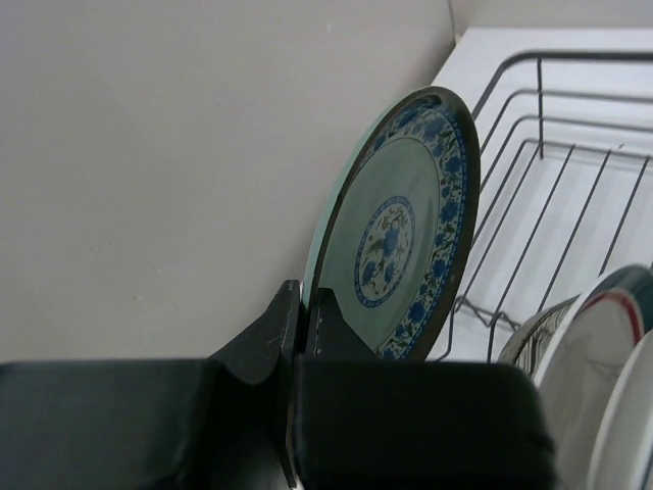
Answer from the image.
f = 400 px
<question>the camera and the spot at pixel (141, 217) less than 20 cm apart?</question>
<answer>Nope</answer>
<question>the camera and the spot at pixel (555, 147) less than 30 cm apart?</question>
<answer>Nope</answer>
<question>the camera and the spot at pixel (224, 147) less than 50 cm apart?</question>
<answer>Yep</answer>
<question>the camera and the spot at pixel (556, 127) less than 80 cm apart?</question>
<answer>Yep</answer>
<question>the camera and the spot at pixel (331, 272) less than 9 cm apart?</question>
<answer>Nope</answer>
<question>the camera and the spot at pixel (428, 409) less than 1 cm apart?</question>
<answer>Nope</answer>
